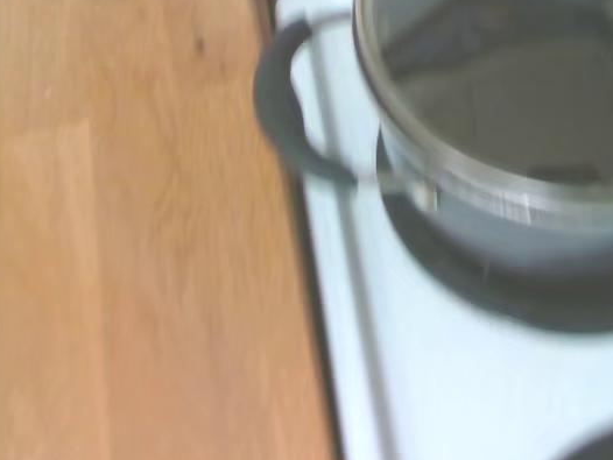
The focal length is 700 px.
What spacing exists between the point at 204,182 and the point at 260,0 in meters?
0.116

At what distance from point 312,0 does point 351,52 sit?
47mm

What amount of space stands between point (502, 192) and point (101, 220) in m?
0.213

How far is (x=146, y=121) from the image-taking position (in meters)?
0.378

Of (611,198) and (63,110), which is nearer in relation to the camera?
(611,198)

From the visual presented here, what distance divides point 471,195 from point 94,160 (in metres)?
0.215

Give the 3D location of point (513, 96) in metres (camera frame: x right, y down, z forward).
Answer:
(0.095, -0.062, 0.321)

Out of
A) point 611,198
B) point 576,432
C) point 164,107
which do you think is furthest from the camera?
point 164,107

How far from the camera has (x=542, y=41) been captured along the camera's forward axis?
1.055 ft

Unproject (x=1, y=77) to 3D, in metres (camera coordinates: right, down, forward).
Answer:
(-0.173, -0.087, 0.399)

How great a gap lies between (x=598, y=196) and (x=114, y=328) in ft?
0.754

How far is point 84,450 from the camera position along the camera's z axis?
33.0cm

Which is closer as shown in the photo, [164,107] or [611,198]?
[611,198]

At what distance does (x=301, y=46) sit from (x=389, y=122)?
6.4cm

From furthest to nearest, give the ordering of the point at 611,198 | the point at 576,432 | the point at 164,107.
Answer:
the point at 164,107, the point at 576,432, the point at 611,198

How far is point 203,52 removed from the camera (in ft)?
1.268

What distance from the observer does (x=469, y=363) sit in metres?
0.317

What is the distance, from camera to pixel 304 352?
12.95 inches

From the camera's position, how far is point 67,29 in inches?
15.90

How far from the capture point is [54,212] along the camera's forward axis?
36.9 cm

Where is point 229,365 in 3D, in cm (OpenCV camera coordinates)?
(-3.7, 6.4, 33.2)

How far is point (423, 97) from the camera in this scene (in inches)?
12.42
